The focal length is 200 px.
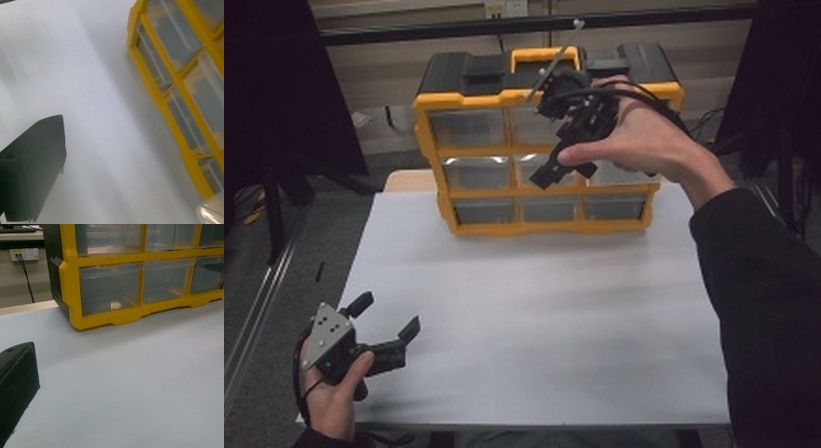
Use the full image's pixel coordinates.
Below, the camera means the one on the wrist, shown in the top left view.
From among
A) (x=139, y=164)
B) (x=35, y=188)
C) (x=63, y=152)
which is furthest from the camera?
(x=139, y=164)

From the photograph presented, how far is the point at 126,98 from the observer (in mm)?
402

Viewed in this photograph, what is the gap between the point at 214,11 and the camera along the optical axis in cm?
18.5

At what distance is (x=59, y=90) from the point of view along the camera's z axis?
1.319ft

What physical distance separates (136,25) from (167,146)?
22.5cm

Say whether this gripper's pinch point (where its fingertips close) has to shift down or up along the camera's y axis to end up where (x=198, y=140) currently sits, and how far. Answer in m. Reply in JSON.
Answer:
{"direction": "down", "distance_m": 0.036}

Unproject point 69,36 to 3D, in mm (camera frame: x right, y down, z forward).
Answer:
(-88, -157, 432)

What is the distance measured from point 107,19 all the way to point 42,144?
42.8 cm

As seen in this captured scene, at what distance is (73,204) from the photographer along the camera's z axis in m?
0.352

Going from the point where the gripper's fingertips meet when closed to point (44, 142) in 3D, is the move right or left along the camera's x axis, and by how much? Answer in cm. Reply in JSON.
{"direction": "left", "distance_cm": 4.4}

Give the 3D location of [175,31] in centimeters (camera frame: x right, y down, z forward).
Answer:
(8.2, -10.4, 25.4)

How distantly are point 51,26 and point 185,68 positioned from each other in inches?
12.15

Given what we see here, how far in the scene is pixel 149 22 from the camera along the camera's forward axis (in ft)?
1.010

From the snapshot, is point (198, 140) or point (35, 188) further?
point (198, 140)

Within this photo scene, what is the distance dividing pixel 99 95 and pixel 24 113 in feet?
0.462

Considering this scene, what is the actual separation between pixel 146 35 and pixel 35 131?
0.289 m

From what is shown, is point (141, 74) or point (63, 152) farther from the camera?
point (141, 74)

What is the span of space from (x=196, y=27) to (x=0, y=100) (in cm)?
35.5

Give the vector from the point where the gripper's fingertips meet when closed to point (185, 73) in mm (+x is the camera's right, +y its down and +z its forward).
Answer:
(80, -59, 155)

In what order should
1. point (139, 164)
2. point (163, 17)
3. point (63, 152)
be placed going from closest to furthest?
point (63, 152) → point (163, 17) → point (139, 164)

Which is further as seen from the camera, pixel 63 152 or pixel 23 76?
pixel 23 76

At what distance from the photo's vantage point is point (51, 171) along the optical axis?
84 mm

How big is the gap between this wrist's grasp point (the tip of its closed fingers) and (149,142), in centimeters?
28.0

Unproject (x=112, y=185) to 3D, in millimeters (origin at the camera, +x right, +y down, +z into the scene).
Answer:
(1, 130, 361)

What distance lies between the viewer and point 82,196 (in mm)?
355

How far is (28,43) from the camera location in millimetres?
424

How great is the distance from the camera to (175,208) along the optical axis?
35.3 cm
